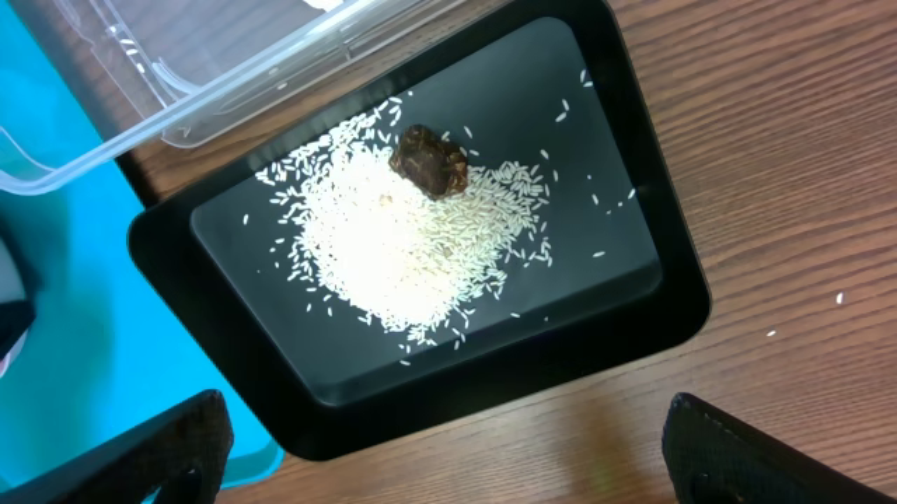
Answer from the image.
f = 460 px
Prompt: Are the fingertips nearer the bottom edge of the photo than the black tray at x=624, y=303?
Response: Yes.

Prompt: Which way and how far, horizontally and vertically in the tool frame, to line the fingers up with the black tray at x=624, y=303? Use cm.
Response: Right 10.8 centimeters, down 7.2 centimeters.

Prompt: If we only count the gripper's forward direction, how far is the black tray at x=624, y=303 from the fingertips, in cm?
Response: Approx. 16.5 centimeters.

